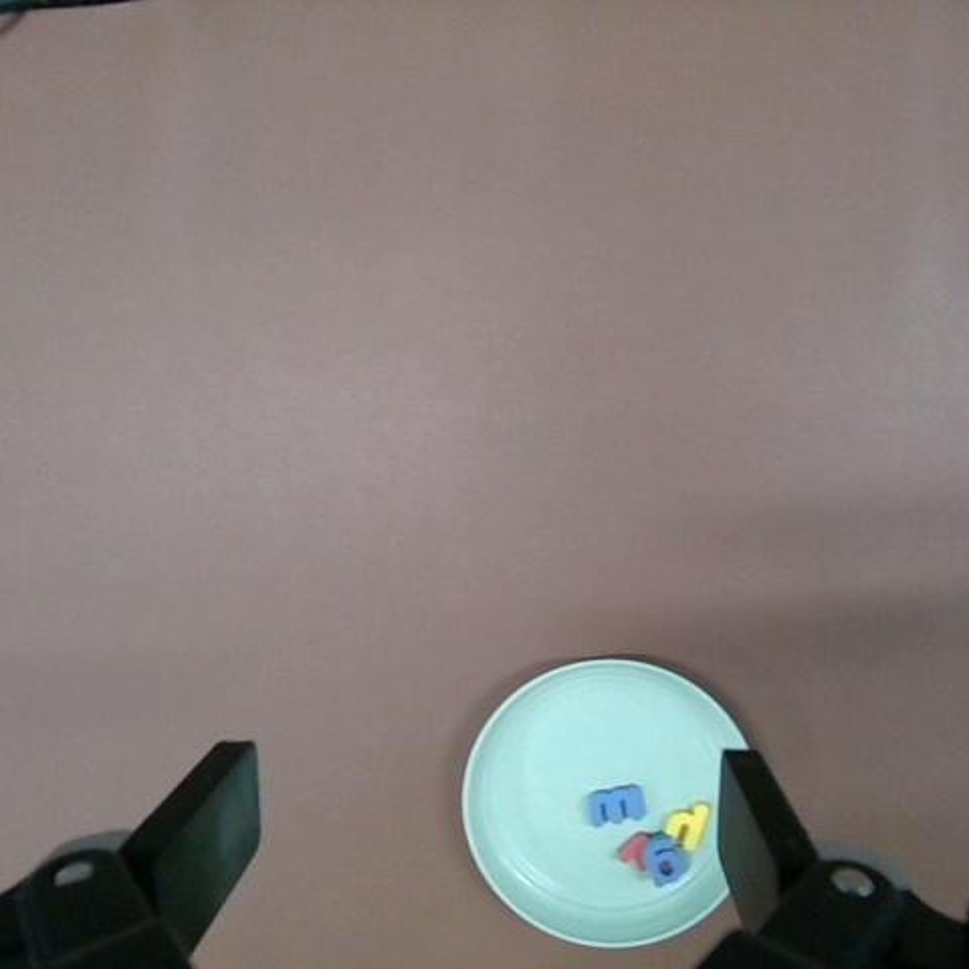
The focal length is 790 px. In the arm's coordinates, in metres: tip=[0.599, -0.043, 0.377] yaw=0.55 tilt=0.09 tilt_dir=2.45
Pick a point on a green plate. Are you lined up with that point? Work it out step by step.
Green plate: pixel (598, 725)
Spot straight below the gripper: (543, 582)
Gap right in the image ≈ 0.037 m
Gap up in the image ≈ -0.101 m
Image right, in the arm's axes = (cos(yaw), sin(yaw)) = (cos(0.55), sin(0.55)) = (0.853, 0.523)
Image up, in the arm's axes = (-sin(yaw), cos(yaw)) = (-0.523, 0.853)
Move = gap right × image right + gap up × image up = 0.037 × (0.853, 0.523) + (-0.101) × (-0.523, 0.853) = (0.084, -0.067) m
Goal = tip + move = (0.599, -0.043) + (0.084, -0.067) = (0.683, -0.110) m
Length of the move = √(0.084² + (-0.067)²) = 0.107 m
Lined up (within 0.02 m)? 0.107 ≥ 0.02, so no
